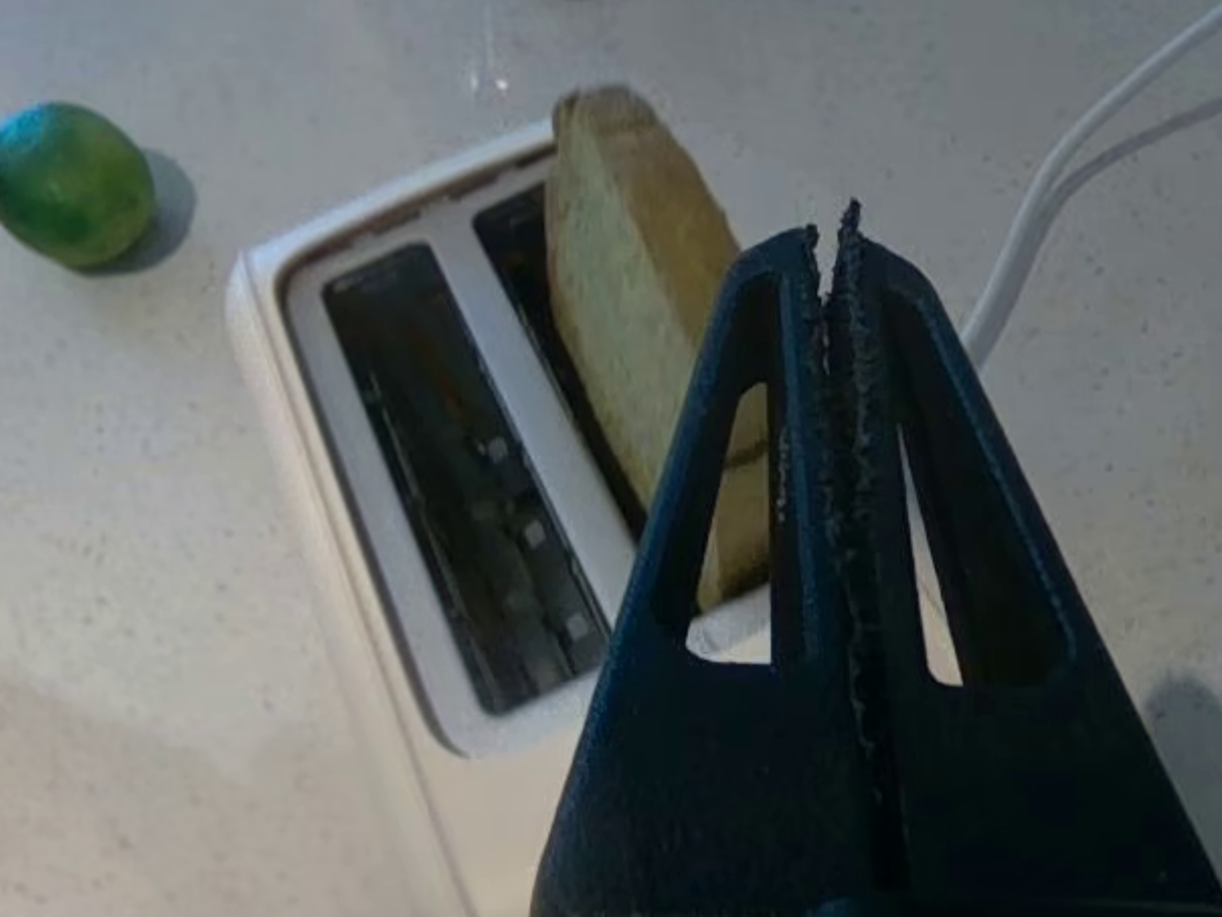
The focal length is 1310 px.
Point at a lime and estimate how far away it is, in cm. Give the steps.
Position in the image: (65, 181)
Edges: (6, 120), (138, 252)
Apparent span = √((138 - 6)² + (252 - 120)²) = 187 px
True span ≈ 7.5 cm
Distance from the camera = focal length · true span / apparent span = 1310 · 7.5 / 187 = 52.5 cm
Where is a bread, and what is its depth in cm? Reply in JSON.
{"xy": [638, 292], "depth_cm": 25.1}
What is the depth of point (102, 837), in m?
0.42
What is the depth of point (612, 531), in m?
0.28
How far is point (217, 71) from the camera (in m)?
0.63
